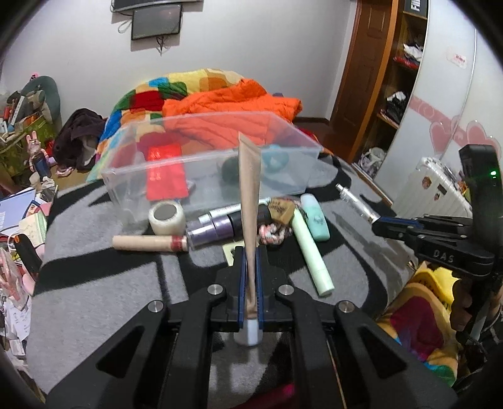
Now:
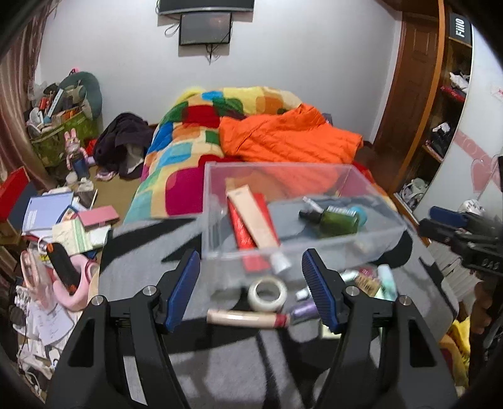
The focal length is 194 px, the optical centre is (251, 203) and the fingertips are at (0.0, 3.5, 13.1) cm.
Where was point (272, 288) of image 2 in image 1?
[171, 211]
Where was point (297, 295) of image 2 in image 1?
[200, 220]
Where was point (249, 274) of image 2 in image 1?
[153, 202]
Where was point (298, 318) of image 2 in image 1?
[197, 240]
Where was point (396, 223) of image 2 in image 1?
[308, 144]
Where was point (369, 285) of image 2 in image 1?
[281, 207]
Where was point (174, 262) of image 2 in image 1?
[97, 205]
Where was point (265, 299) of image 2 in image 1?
[161, 218]
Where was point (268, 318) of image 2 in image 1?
[165, 239]
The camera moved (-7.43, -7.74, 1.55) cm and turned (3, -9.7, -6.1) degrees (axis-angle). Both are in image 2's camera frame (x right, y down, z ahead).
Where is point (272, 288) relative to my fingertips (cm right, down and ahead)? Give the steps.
Match in image 1: (171, 211)
Lens distortion: too large to triangulate
Depth by eye ≈ 18.9 cm
Right of the camera ≈ 2.2 cm
Down from the camera ≈ 9.0 cm
Offset = (right, down, depth) - fingertips = (2.2, 9.0, 18.9) - (0.0, 3.5, 13.1) = (2.2, 5.5, 5.8) cm
Between the fingers? no
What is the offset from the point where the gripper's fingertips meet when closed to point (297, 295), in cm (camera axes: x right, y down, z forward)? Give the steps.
Match in image 1: (200, 220)
Lens distortion: too large to triangulate
Depth by eye ≈ 19.3 cm
Right of the camera ≈ 5.1 cm
Down from the camera ≈ 10.2 cm
Offset = (right, down, depth) - fingertips = (5.1, 10.2, 19.3) - (0.0, 3.5, 13.1) = (5.1, 6.7, 6.2) cm
Between the fingers? no
